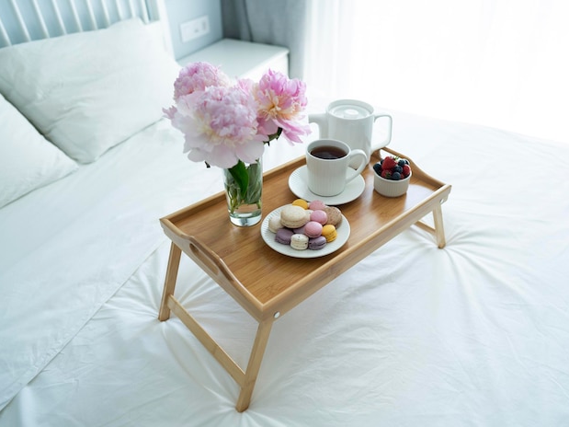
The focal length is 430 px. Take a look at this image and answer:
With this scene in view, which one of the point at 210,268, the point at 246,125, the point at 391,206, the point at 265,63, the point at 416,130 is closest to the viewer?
the point at 246,125

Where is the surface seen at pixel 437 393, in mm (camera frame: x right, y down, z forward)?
(315, 371, 885)

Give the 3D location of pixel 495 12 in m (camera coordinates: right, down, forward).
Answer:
(0.93, -0.89, 1.90)

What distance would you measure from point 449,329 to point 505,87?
4.96 ft

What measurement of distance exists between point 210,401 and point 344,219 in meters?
0.48

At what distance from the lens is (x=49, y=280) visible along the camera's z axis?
110cm

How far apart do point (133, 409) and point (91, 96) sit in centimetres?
109

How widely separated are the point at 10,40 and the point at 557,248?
1.94 meters

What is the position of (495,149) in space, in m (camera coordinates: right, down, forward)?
(0.78, -0.24, 1.59)

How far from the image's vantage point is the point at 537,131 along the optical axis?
6.78ft

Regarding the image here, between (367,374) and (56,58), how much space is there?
1.41 m

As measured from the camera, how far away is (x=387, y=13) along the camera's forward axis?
2.15m

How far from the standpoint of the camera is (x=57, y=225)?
125cm

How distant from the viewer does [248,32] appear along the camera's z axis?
98.8 inches

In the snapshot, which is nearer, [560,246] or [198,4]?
[560,246]

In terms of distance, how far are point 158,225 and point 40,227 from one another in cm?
33

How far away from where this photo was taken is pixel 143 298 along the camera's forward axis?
1114mm

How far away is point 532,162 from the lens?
1513 mm

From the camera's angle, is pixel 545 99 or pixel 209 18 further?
pixel 209 18

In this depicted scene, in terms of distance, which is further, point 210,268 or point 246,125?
point 210,268

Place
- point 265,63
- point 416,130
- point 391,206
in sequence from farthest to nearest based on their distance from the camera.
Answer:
point 265,63 → point 416,130 → point 391,206

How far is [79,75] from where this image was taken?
4.92ft

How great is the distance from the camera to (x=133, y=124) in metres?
1.60
